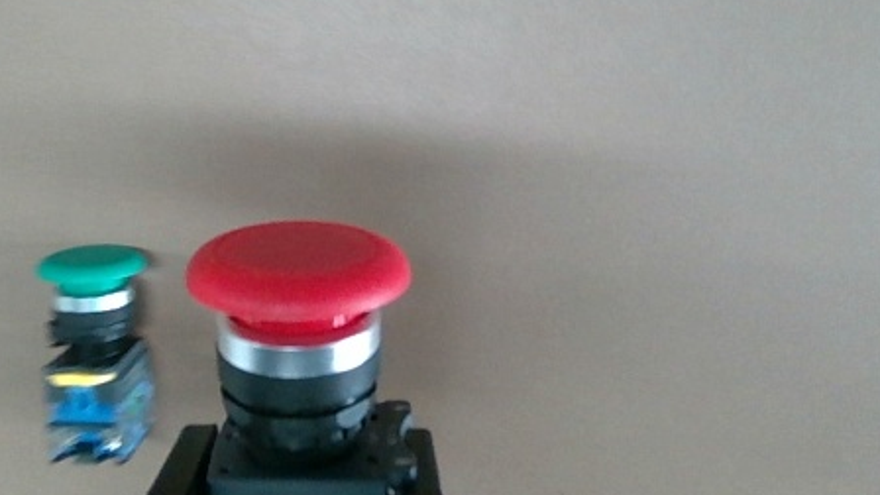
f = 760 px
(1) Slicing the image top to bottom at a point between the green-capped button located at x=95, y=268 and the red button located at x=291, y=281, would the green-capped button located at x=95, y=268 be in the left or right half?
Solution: Left.
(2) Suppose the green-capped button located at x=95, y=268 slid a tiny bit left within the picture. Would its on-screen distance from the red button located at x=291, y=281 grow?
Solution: Yes.
